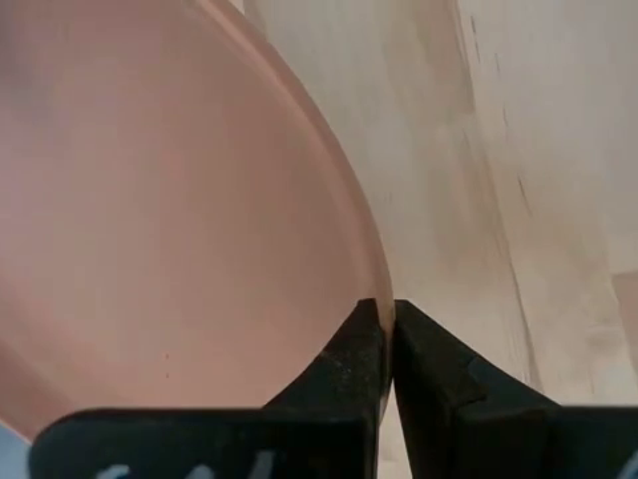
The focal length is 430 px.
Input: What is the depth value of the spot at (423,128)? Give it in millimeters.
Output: That's 260 mm.
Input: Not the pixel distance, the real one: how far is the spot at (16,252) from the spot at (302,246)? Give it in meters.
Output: Just about 0.119 m.
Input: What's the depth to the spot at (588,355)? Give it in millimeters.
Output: Roughly 225 mm from the viewpoint.
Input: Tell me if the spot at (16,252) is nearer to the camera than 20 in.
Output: Yes.
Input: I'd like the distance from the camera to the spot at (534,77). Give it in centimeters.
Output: That's 22.4 cm.
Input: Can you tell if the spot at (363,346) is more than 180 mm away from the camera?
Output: No.
